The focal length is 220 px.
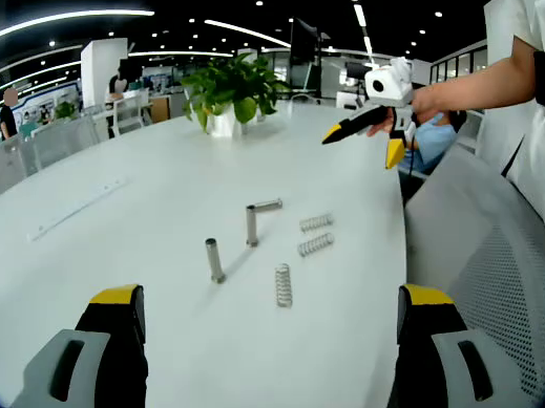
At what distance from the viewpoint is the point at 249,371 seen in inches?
5.97

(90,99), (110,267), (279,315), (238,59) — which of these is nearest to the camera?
(279,315)

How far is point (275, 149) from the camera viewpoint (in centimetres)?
64.6

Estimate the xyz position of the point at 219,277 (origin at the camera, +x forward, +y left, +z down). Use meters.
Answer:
(0.235, 0.058, 0.083)

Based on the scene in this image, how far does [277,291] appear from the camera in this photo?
0.23m

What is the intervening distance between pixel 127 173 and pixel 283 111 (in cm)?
106.9

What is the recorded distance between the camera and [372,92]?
1.048 ft

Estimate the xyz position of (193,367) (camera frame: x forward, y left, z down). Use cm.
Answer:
(14.9, 6.8, 14.7)

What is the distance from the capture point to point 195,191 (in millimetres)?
418

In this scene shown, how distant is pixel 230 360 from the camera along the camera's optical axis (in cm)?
16.0

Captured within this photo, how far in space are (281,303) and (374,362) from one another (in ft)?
0.38

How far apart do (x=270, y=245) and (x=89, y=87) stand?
20.889 ft

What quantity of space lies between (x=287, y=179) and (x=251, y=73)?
401 millimetres

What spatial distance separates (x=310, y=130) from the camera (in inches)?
34.64

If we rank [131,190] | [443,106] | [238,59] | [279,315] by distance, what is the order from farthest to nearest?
[238,59] → [131,190] → [443,106] → [279,315]

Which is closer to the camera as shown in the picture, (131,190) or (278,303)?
(278,303)

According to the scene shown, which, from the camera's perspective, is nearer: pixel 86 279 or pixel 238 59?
pixel 86 279

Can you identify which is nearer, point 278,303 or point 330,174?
point 278,303

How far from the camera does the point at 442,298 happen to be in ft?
0.25

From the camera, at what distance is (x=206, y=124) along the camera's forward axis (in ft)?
2.41

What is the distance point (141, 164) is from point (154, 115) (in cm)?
452.2

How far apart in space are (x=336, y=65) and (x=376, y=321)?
20.735 feet

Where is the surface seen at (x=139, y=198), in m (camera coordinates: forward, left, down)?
(0.385, 0.265, -0.008)
